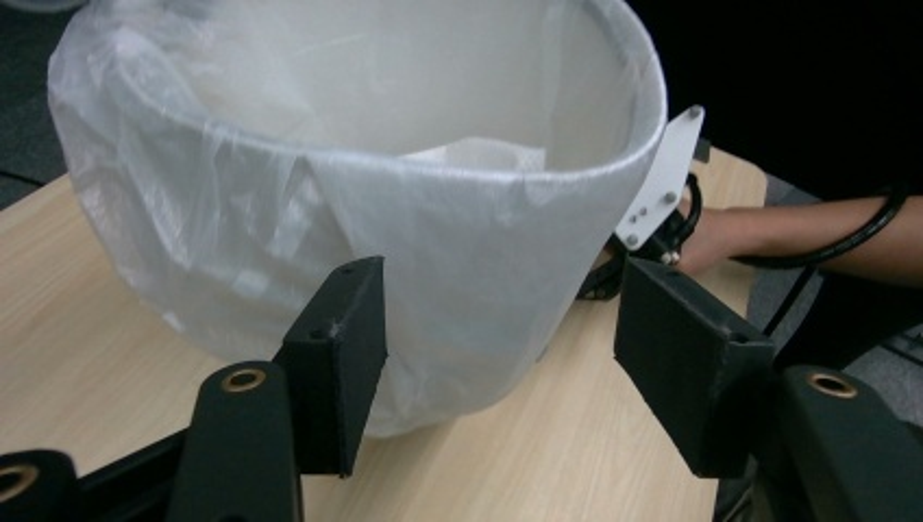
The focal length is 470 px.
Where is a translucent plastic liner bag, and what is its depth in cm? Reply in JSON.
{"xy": [257, 179], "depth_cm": 14.1}
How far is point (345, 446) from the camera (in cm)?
7.4
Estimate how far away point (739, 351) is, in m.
0.070
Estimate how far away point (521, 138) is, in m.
0.304
